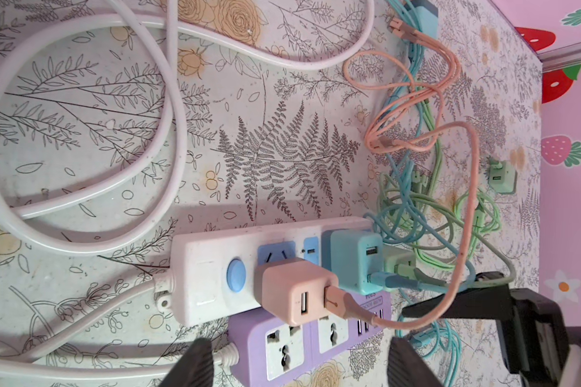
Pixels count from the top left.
Q1. Which way must you shift to be aligned with the white plastic power strip: left or right?
A1. left

Q2. How far does the white plastic power strip lie from the point of view of this shot? Report lengths in millimetres.
A2. roughly 201 millimetres

